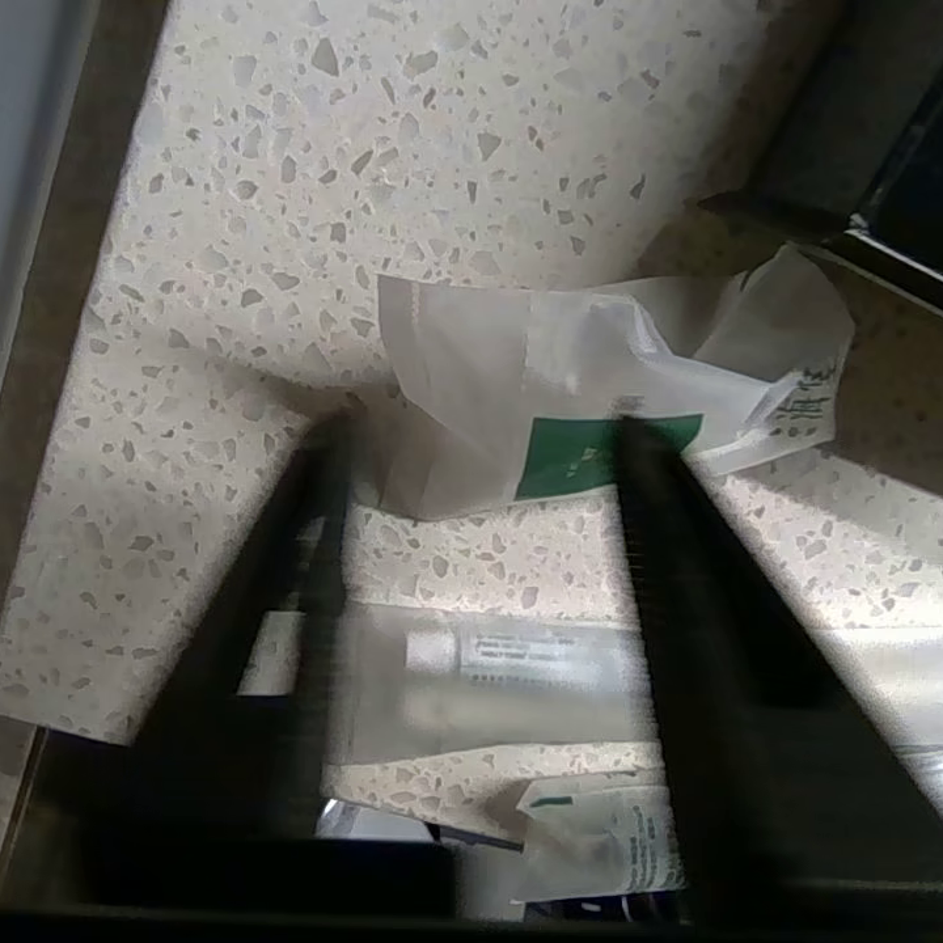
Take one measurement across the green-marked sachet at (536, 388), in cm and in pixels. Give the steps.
Actual size: about 8.6 cm
Edges: (366, 402), (843, 365)
Size in the image = sqrt((843 - 366)^2 + (402 - 365)^2) = 478 px
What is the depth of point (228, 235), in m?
0.155
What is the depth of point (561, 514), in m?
0.182
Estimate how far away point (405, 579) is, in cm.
18.5
